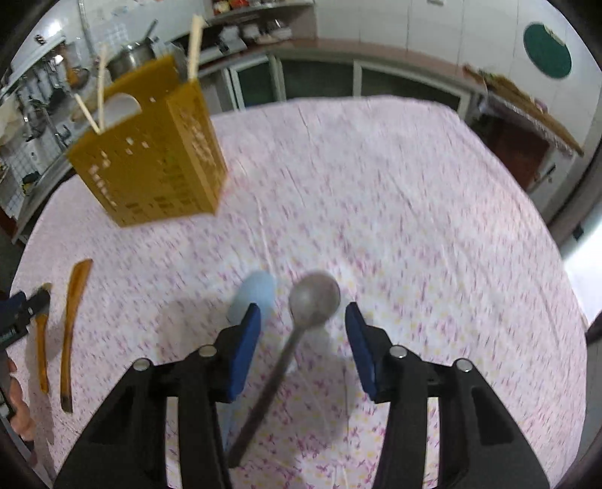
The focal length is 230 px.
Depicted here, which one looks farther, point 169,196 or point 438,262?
point 169,196

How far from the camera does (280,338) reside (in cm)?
15.5

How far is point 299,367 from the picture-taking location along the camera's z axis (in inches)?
5.61

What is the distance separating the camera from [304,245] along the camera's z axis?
196 mm

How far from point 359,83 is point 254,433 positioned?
46.66 inches

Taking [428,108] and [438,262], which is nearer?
[438,262]

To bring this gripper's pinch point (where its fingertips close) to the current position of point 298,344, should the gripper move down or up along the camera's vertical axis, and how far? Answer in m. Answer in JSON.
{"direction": "down", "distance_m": 0.032}

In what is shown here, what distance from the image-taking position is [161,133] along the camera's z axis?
0.485 feet

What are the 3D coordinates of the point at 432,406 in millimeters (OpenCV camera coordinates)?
(91, 111, 113)

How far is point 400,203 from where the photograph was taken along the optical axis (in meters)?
0.21

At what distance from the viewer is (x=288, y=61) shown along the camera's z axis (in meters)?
0.97

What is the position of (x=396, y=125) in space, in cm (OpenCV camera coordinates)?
(14.7, -18.9, 30.3)

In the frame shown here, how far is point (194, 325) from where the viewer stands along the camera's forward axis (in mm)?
164

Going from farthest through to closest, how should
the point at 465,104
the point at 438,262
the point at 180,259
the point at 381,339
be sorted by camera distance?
1. the point at 465,104
2. the point at 180,259
3. the point at 438,262
4. the point at 381,339

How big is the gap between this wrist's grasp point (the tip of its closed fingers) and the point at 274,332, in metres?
0.04

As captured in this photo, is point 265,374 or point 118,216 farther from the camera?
point 118,216

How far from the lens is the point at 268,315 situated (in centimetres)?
16.3

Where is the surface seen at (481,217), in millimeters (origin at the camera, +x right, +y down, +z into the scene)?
(196, -32, 195)

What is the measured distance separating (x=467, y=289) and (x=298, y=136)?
274mm

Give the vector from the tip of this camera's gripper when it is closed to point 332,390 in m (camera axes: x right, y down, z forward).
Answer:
(0.019, 0.059, 0.003)

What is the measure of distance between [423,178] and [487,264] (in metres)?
0.12

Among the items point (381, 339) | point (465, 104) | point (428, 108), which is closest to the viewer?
point (381, 339)

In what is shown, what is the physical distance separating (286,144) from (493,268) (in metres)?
0.28

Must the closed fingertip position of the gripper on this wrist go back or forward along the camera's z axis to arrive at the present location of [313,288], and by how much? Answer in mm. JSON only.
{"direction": "forward", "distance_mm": 42}

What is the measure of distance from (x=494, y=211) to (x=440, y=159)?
0.329 feet

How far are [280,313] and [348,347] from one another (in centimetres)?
5.5

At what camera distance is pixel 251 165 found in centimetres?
26.6
